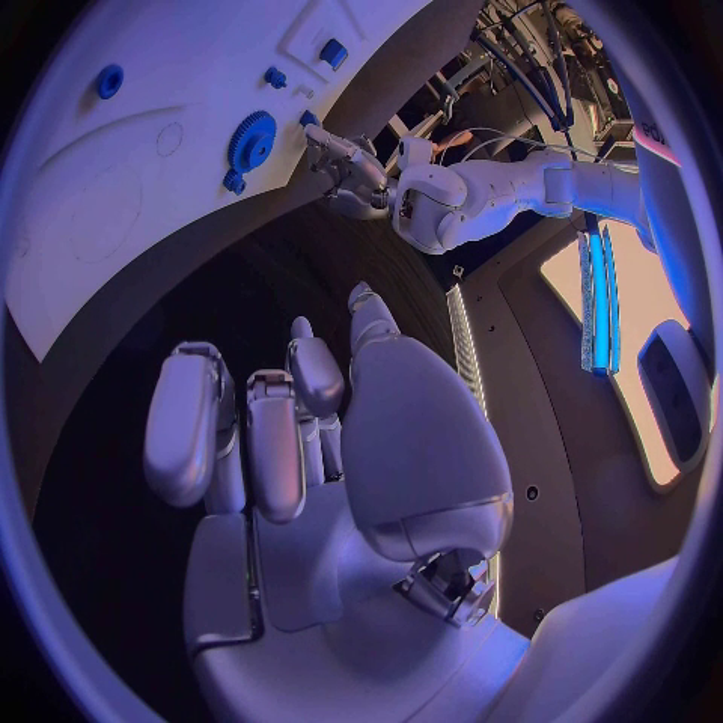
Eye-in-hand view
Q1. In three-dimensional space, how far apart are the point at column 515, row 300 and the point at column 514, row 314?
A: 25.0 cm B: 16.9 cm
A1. B

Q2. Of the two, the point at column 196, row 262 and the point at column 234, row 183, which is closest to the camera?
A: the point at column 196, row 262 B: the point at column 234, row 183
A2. B

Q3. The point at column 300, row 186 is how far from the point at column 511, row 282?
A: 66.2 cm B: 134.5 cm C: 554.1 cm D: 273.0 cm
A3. D

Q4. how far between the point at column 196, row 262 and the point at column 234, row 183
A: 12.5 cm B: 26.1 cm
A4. A

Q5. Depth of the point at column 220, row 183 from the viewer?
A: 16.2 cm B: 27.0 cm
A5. A

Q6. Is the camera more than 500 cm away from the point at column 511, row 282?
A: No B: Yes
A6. A

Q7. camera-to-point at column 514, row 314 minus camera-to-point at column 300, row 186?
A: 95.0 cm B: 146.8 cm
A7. B

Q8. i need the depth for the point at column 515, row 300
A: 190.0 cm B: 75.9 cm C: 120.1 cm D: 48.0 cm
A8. A

